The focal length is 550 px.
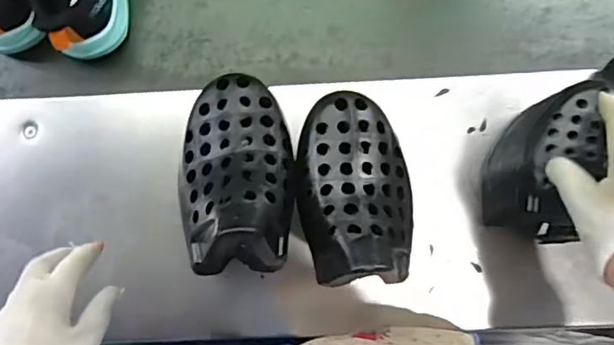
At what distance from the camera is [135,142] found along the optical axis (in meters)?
0.532

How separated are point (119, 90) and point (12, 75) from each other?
11.2 centimetres

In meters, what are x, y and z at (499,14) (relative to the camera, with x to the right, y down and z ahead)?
(0.191, -0.157, 0.549)

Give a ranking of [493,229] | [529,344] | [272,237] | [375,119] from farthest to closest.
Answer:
[529,344]
[493,229]
[375,119]
[272,237]

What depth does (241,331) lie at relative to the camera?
1.814ft

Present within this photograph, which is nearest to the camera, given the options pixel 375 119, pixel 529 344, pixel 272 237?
pixel 272 237

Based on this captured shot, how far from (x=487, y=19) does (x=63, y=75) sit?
431 mm

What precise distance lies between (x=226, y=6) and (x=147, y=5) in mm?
83

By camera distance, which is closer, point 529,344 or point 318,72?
point 318,72

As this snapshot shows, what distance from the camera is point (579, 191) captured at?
374 mm

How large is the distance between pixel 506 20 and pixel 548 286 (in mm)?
256

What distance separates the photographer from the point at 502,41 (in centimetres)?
54.6

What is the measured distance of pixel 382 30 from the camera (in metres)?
0.553

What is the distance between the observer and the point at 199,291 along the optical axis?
553 millimetres

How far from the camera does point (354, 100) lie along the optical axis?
0.369 m

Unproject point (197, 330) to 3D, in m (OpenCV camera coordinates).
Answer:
(-0.110, 0.157, 0.549)

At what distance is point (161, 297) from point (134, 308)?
0.089 feet

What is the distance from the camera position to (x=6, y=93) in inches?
21.53

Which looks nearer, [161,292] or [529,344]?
[161,292]

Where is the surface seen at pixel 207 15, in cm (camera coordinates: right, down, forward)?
(-10.2, -16.0, 55.0)

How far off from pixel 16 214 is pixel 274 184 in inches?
12.60

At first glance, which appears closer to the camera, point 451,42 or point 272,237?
point 272,237

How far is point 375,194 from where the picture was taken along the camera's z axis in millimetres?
359
